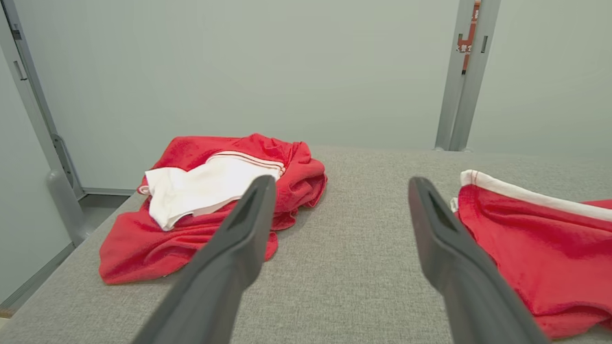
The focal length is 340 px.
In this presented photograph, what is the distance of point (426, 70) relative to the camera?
713 mm

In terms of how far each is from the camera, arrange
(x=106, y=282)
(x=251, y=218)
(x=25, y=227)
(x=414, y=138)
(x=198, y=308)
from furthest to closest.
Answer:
(x=414, y=138) > (x=25, y=227) > (x=106, y=282) > (x=251, y=218) > (x=198, y=308)

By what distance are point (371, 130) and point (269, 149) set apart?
453 mm

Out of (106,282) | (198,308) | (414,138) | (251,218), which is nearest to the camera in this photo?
(198,308)

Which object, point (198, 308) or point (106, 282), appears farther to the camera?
point (106, 282)

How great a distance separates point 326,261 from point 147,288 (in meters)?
0.14

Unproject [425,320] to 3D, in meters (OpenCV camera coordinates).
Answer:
(0.085, 0.107, 0.233)

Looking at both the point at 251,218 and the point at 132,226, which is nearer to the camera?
the point at 251,218

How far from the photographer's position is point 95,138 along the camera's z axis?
2.908 feet

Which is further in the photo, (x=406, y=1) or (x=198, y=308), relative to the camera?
(x=406, y=1)

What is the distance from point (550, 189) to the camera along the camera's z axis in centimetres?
37.0

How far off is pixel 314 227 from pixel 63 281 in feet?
0.74

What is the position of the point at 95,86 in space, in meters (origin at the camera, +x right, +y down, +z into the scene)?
(-0.497, -0.205, 0.818)

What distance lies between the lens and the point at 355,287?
0.26 m

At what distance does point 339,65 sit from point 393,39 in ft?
0.41

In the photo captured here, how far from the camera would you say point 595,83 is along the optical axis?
26.56 inches

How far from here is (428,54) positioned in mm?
696

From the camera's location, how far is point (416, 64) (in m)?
0.71

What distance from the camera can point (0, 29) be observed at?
571mm

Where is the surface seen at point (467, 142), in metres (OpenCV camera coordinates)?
(0.390, -0.071, 0.778)

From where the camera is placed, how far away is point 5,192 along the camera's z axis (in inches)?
23.75

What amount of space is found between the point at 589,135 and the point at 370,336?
82.8 cm

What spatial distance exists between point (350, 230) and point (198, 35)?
61.1 centimetres
